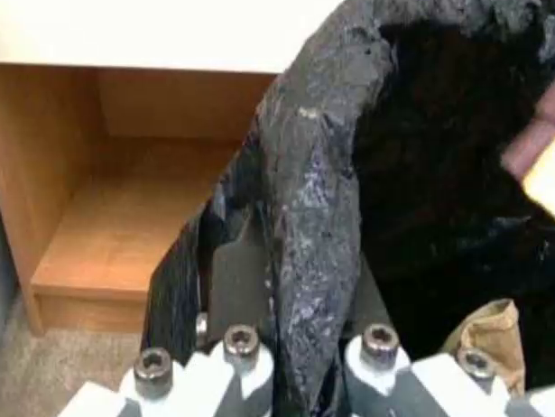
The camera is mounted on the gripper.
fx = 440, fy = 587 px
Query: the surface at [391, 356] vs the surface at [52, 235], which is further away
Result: The surface at [52, 235]
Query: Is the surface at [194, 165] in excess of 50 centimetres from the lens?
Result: Yes
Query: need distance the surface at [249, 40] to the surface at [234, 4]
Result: ~2.5 centimetres
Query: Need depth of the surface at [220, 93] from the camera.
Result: ~73.3 centimetres
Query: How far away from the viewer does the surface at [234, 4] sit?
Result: ~36.3 centimetres
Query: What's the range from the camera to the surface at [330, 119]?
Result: ~11.4 centimetres
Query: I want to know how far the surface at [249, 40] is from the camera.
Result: ~37.6 centimetres
